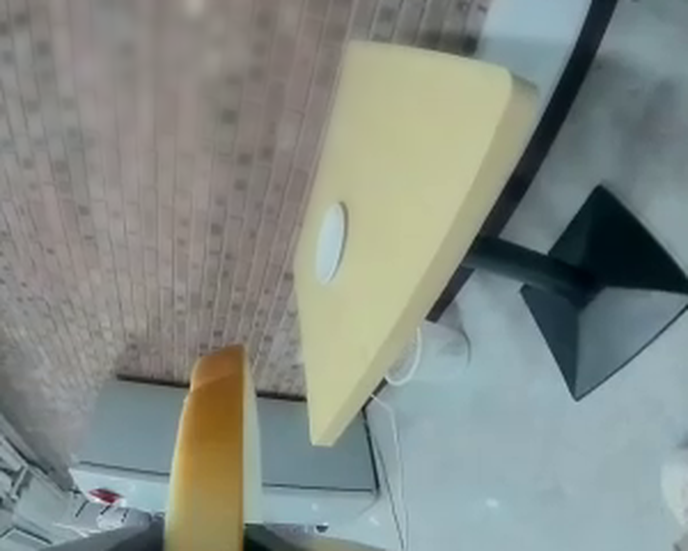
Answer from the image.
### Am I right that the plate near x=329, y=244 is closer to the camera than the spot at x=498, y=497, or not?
Yes

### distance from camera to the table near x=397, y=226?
19.3in

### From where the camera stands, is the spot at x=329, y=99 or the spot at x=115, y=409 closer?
The spot at x=329, y=99

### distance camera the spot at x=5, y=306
45.0in

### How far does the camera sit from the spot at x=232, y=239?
49.1in

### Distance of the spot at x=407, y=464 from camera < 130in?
Yes

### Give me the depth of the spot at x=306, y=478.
60.4in

